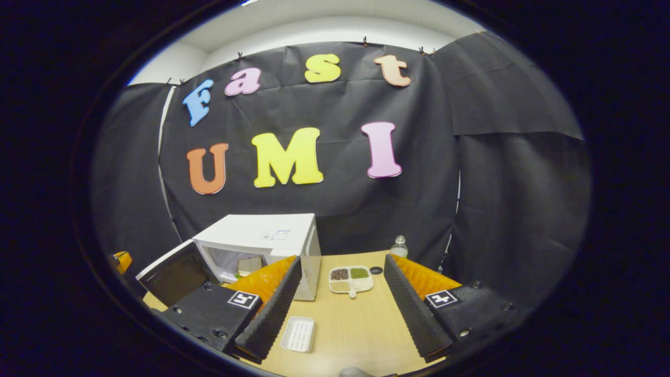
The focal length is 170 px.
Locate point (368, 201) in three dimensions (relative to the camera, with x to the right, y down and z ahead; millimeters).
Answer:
(156, 51, 827)

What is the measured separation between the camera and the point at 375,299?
44.6cm

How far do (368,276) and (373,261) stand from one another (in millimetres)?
127

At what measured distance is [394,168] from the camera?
0.79 m

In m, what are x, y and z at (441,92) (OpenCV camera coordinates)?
(0.607, -0.659, 0.659)

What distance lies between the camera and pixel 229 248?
0.42m

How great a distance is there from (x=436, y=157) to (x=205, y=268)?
1202 mm

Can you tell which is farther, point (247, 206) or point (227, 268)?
point (247, 206)

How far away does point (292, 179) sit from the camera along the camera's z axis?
819mm

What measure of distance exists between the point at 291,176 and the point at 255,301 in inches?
31.21

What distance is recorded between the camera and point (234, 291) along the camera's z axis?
66 mm

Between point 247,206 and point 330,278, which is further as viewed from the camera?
point 247,206

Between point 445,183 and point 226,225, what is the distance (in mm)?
1085

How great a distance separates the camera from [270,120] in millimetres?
733

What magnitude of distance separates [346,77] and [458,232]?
119.4 centimetres

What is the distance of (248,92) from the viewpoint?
0.66 metres

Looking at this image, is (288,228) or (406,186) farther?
(406,186)

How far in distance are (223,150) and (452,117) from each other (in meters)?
1.31

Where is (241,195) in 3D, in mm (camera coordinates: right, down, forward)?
(-517, 14, 801)

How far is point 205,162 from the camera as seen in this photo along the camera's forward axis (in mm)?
745

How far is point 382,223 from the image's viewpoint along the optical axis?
0.85 metres
